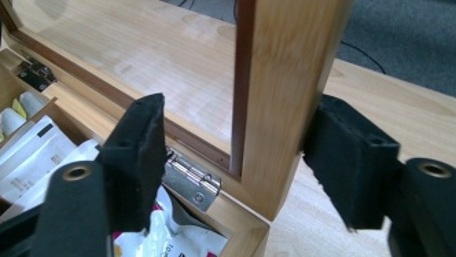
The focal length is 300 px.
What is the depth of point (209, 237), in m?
0.146
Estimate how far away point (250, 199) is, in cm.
13.3
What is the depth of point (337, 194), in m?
0.080
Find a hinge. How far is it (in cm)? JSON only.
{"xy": [188, 179], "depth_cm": 14.9}
